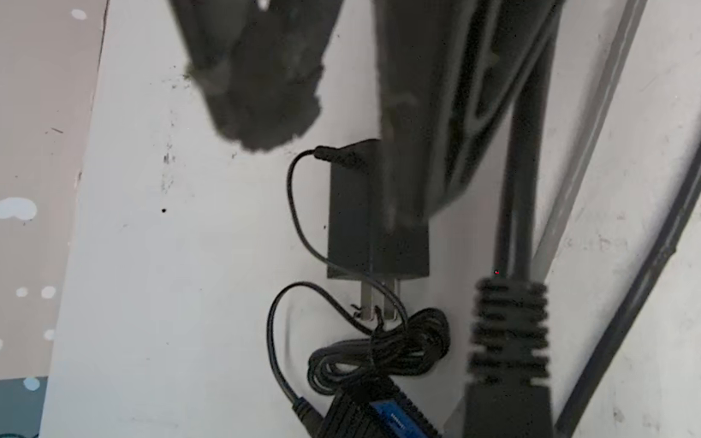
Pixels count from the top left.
**Question:** Which is nearer to us in this shot, the spot at pixel 254,73 or the spot at pixel 102,260?
**Answer:** spot at pixel 254,73

**Question:** The spot at pixel 100,334 — depth (inches)?
**Answer:** 17.1

**Question:** Check whether the distance from the camera to the spot at pixel 96,388 is below 30 inches.
**Answer:** yes

**Question:** How much further from the lens than the spot at pixel 416,310 is the spot at pixel 96,403 (inches)?
**Answer:** 6.9

**Question:** Checking: how far is the spot at pixel 180,381 from my camera right now (inches)?
**Answer:** 14.2

**Question:** Estimate the distance that separates the spot at pixel 96,388 and the spot at pixel 102,260. (in inches)
**Answer:** 3.0

